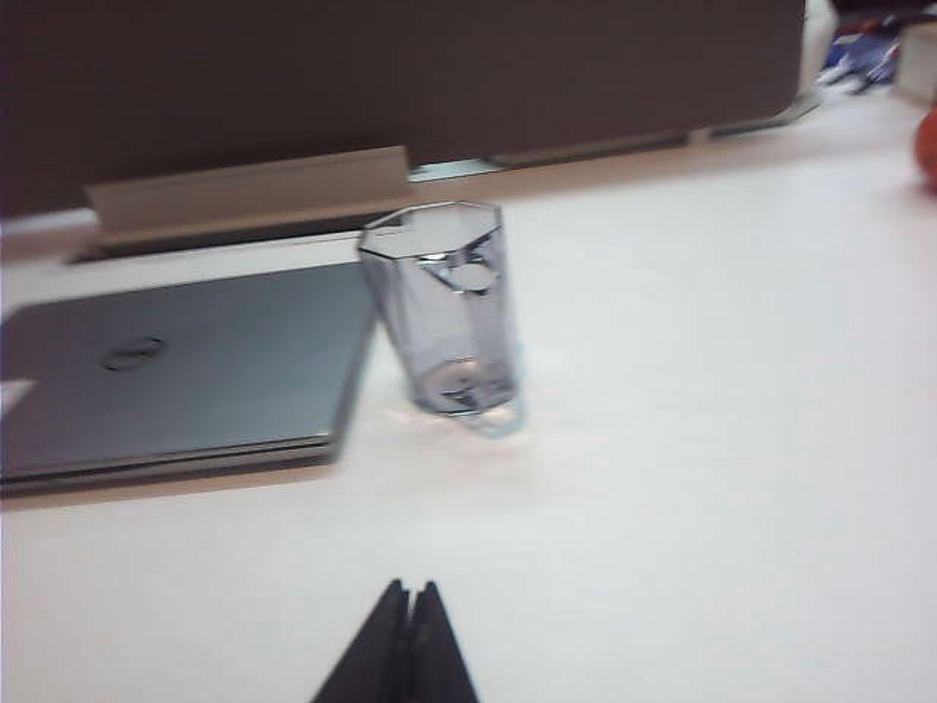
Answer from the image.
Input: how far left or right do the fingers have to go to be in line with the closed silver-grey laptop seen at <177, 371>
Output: left: 19.1 centimetres
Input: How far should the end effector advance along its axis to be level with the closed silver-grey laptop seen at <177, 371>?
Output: roughly 29.6 centimetres
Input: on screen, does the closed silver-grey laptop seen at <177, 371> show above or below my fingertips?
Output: above
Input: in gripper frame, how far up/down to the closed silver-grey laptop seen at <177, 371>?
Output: down: 15.7 centimetres
